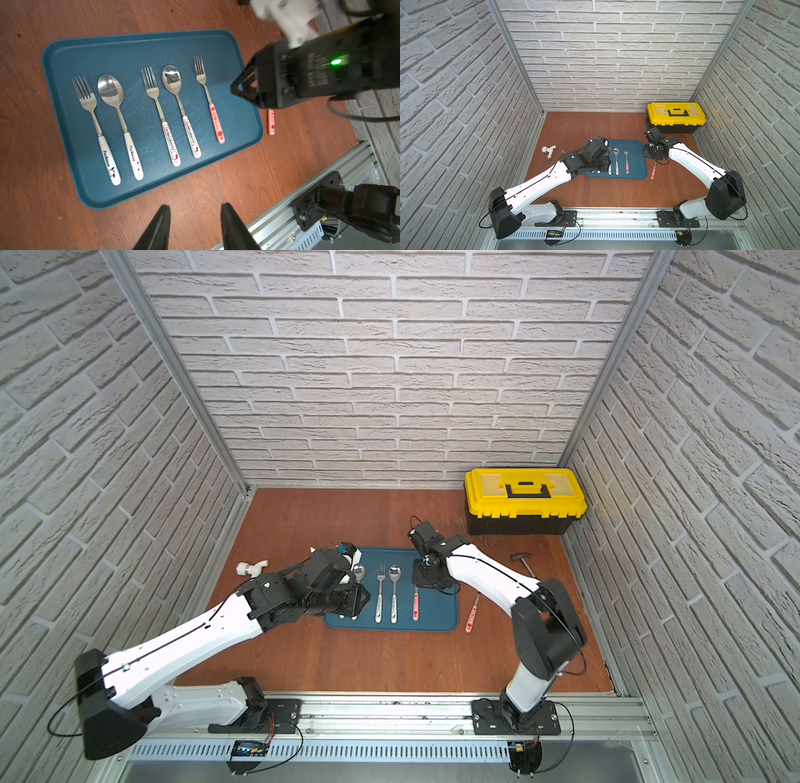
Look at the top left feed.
depth of the blue tray @ 133,49 ... 27.0 cm
gripper aim correction toward the blue tray @ 133,49 ... 12.3 cm left, 9.1 cm up
